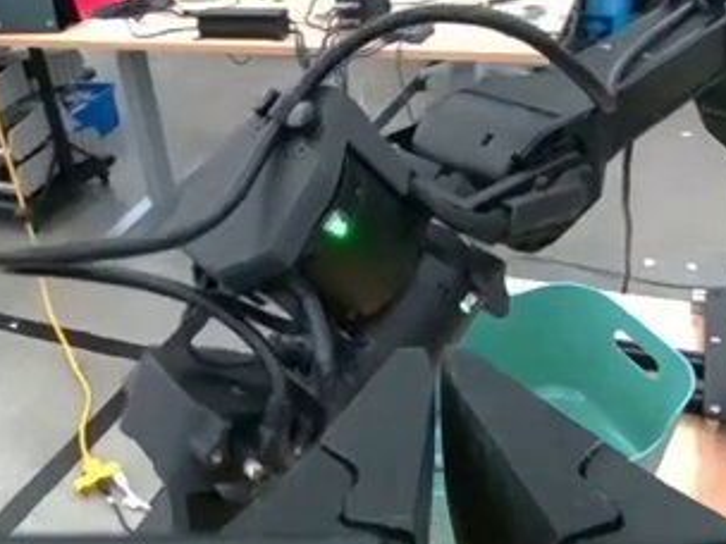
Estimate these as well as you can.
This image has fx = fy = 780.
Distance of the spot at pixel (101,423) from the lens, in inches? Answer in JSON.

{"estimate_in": 80.7}

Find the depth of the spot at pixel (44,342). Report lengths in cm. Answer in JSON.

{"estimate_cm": 236.7}

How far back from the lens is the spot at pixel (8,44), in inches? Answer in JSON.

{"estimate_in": 96.2}

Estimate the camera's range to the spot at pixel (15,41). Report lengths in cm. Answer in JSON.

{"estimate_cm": 242.2}

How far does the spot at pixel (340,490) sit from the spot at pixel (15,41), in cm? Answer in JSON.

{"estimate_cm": 270.5}

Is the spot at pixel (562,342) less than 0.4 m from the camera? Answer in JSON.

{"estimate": false}

